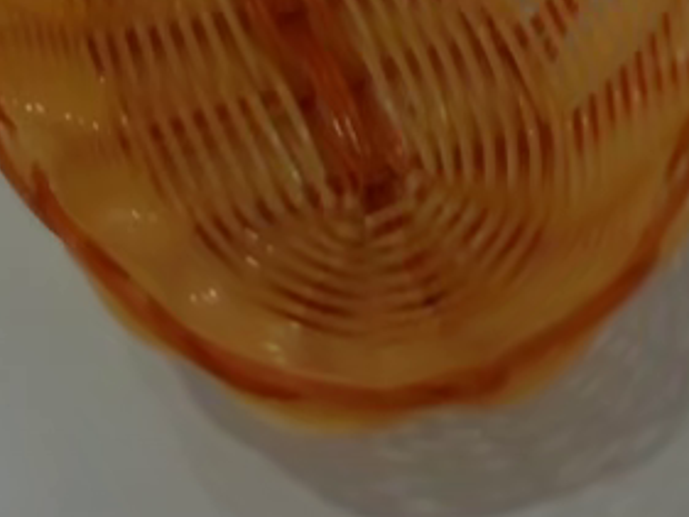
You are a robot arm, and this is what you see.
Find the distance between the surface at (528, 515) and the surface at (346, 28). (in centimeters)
10.8 centimeters.
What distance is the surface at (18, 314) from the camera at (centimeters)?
28.4 centimeters.
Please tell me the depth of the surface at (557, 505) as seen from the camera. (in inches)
10.4 inches.
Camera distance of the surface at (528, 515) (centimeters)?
26.3 centimeters.
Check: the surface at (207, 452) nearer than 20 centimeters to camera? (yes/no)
No.
